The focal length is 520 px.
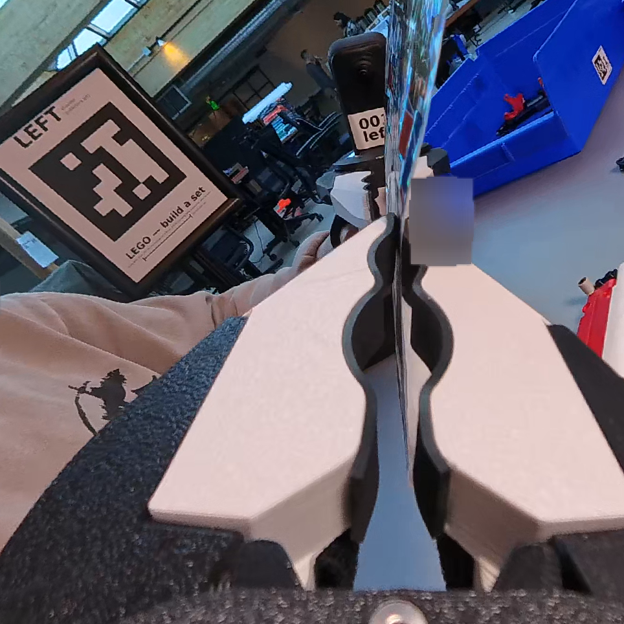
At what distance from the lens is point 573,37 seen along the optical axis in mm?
459

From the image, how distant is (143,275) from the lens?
0.890 m

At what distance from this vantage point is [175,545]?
0.220 ft

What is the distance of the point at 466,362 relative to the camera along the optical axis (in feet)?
0.277

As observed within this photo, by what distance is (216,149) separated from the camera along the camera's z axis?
196.78 inches

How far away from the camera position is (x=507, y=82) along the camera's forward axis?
2.300 feet

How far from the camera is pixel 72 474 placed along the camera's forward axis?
77 millimetres

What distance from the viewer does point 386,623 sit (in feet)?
0.177

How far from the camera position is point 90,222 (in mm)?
856
